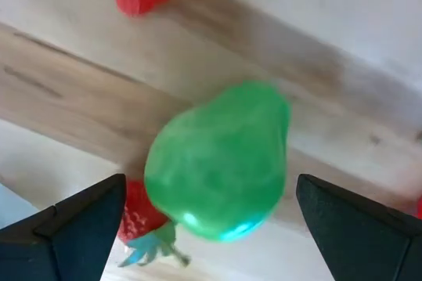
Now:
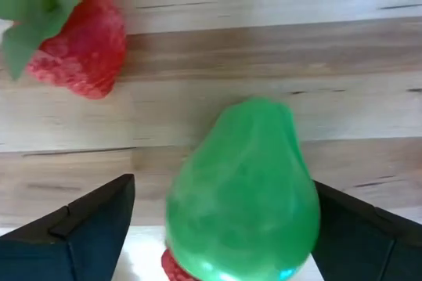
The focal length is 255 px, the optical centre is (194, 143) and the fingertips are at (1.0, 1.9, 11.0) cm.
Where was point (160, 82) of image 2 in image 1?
[186, 31]
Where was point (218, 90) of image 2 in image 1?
[230, 62]
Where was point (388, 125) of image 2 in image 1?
[344, 157]
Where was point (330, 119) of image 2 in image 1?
[300, 129]
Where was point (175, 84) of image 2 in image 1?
[198, 39]
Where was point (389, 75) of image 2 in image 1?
[364, 118]
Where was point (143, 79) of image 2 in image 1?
[177, 20]
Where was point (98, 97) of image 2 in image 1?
[128, 11]
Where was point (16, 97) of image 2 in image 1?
out of view
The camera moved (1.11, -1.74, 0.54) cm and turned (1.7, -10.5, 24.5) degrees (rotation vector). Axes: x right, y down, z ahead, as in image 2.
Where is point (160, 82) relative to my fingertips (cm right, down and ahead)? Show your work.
Match in image 1: (186, 31)
Lens distortion: small
With the camera's turn undone = (186, 31) rotated by (-1.7, 10.5, -24.5) degrees = (188, 44)
Shift in y = 44 − 82 = -38 px
Pixels from centre = 44 − 143 = -99 px
Depth = (focal length × move down − pixels from centre × move ahead) ÷ shift = (255 × (-1.74) − (-99) × 0.54) ÷ (-38) = (-443.7 − (-53.46)) ÷ (-38) = -390.24 ÷ (-38) = 10.3 cm
Right of the camera = (x − centre x) × depth ÷ focal length = (160 − 194) × 10.3 ÷ 255 = -1.4 cm
Down from the camera = (y − centre y) × depth ÷ focal length = (82 − 143) × 10.3 ÷ 255 = -2.5 cm
Offset = (right, down, depth) − fingertips = (-1.4, -2.5, 10.3) − (1.0, 1.9, 11.0) = (-2.4, -4.4, -0.7) cm
Would the fingertips close on that exact spot? no
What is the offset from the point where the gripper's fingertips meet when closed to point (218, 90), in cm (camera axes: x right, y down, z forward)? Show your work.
Match in image 1: (230, 62)
Lens distortion: small
With the camera's turn undone = (230, 62) rotated by (-1.7, 10.5, -24.5) degrees = (241, 50)
Shift in y = 50 − 90 = -40 px
Pixels from centre = 50 − 143 = -93 px
Depth = (focal length × move down − pixels from centre × move ahead) ÷ shift = (255 × (-1.74) − (-93) × 0.54) ÷ (-40) = (-443.7 − (-50.22)) ÷ (-40) = -393.48 ÷ (-40) = 9.8 cm
Right of the camera = (x − centre x) × depth ÷ focal length = (218 − 194) × 9.8 ÷ 255 = 0.9 cm
Down from the camera = (y − centre y) × depth ÷ focal length = (90 − 143) × 9.8 ÷ 255 = -2.0 cm
Offset = (right, down, depth) − fingertips = (0.9, -2.0, 9.8) − (1.0, 1.9, 11.0) = (-0.1, -3.9, -1.2) cm
Would the fingertips close on that exact spot? no
